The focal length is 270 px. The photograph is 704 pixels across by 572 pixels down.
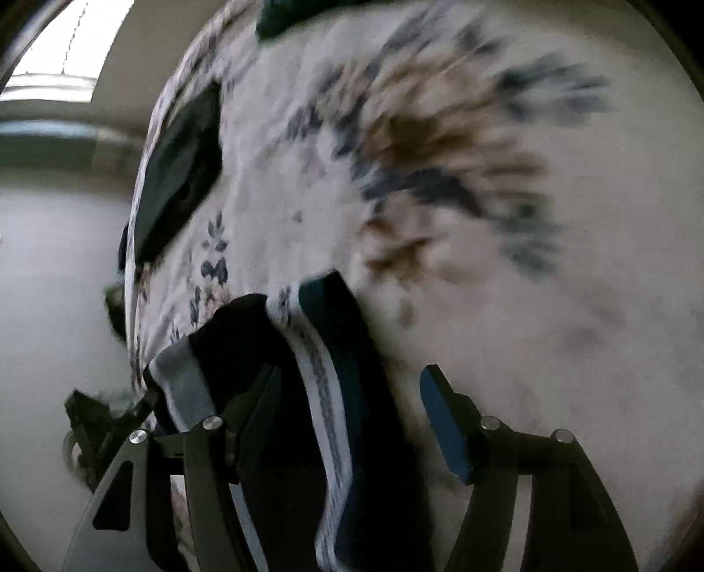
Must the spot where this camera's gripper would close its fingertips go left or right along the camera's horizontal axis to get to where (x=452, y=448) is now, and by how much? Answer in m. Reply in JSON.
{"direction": "right", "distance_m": 0.033}

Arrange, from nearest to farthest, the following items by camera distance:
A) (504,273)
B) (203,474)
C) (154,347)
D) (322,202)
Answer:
(203,474)
(504,273)
(322,202)
(154,347)

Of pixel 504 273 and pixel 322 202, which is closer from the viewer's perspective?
pixel 504 273

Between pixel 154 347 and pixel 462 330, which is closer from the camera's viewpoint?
pixel 462 330

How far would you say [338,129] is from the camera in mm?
155

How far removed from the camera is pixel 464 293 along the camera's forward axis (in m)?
0.117

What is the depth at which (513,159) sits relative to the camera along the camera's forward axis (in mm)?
92

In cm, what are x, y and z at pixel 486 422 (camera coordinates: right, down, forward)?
(4.5, 3.9, 7.2)

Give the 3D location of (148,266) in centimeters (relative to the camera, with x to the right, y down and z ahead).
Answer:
(-38.8, -6.7, 42.4)

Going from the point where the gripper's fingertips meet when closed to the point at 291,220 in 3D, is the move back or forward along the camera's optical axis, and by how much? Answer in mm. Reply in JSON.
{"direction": "forward", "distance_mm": 52}

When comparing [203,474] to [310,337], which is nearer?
[203,474]

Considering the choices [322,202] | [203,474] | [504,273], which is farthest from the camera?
[322,202]

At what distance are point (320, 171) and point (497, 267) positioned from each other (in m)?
0.123

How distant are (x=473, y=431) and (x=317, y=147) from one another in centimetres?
18.4

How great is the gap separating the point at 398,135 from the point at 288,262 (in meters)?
0.109

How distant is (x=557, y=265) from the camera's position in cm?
8.8

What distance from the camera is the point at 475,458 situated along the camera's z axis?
63 millimetres

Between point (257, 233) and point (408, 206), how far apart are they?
12.9 cm

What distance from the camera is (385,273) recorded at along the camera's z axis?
5.55 inches

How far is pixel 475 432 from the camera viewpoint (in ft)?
0.226

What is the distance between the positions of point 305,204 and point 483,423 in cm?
16.1

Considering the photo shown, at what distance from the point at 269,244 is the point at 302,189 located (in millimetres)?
49

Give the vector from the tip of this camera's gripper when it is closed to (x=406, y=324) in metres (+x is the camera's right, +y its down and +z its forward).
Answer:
(0.029, -0.025, 0.006)

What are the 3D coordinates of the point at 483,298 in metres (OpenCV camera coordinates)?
(0.061, -0.001, 0.111)

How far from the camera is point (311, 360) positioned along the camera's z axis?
0.139m

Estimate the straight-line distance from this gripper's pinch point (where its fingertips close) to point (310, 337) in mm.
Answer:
29

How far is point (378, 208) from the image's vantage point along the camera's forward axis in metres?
0.139
